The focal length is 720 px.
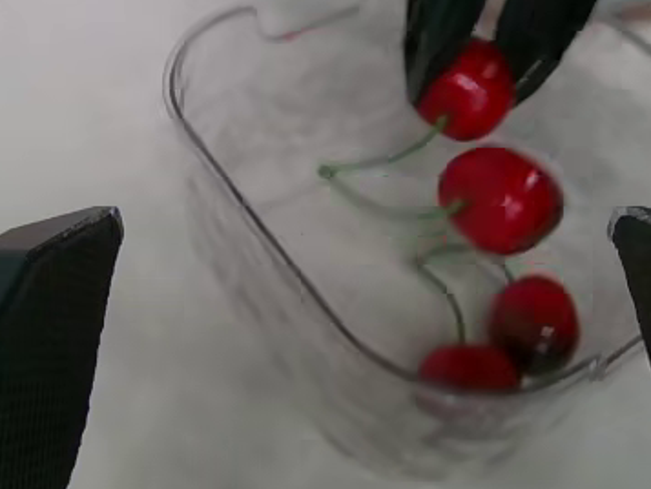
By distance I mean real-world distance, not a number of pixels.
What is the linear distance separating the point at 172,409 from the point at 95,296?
138 millimetres

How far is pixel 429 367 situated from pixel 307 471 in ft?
0.151

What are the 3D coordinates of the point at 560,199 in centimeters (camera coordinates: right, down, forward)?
(6.2, -1.2, 19.2)

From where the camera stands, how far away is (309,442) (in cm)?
21.8

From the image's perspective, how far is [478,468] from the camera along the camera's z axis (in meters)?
0.219

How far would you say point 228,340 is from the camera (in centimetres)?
23.4

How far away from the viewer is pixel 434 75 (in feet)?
0.649

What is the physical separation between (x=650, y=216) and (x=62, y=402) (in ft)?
0.247

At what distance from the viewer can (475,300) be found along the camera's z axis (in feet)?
0.832

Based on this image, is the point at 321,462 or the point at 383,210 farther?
the point at 383,210

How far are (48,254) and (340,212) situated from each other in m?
0.199

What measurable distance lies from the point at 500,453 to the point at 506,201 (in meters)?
0.081

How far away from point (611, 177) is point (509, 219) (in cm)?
12.5

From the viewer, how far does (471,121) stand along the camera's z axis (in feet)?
0.664

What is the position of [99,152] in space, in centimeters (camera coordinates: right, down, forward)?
(-8.8, -3.6, 27.6)

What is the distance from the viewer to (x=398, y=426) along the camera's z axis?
0.224m

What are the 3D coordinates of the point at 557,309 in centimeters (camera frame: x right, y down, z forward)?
(6.9, 1.9, 22.0)

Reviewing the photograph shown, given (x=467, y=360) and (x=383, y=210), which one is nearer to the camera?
(x=467, y=360)

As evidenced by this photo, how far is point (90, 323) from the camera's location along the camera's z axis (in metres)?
0.087

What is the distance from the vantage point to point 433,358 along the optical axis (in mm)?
217
